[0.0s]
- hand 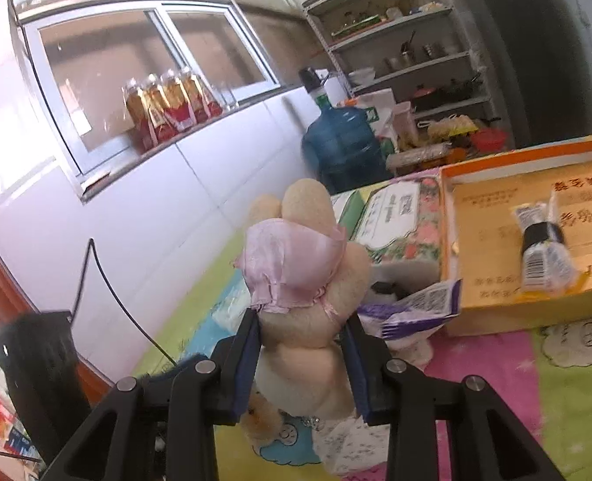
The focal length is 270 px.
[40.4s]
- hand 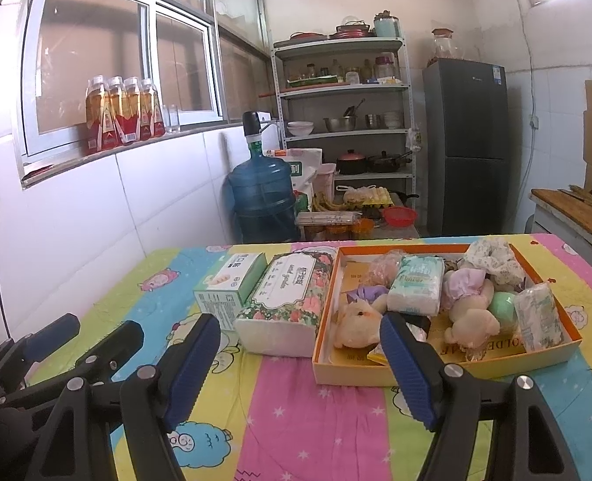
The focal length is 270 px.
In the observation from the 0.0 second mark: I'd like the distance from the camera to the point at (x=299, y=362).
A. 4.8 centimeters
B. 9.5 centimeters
B
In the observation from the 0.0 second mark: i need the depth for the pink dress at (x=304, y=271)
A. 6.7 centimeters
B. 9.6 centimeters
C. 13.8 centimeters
B
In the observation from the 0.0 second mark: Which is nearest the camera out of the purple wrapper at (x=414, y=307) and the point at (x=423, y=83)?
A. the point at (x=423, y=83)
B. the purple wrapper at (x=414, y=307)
B
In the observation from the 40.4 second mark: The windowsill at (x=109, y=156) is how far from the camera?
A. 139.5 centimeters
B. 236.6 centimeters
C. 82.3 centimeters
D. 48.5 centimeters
D
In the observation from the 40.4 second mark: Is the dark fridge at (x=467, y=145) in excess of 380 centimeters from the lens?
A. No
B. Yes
A
